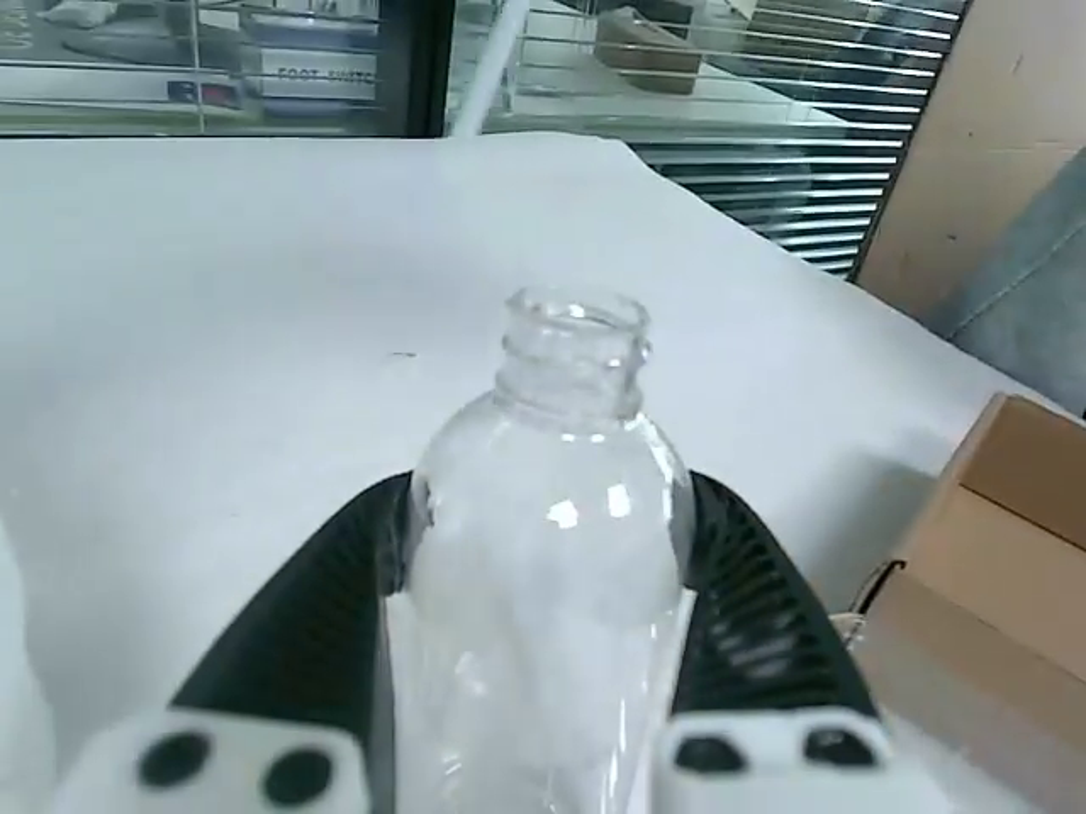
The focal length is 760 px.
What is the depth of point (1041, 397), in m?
0.438
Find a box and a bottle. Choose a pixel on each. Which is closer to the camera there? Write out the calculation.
Box: at (971, 652), depth ~ 23.3 cm
Bottle: at (552, 496), depth ~ 11.7 cm
Depths: 11.7 < 23.3
Closer to the camera: bottle
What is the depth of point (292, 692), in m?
0.084
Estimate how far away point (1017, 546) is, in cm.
33.5
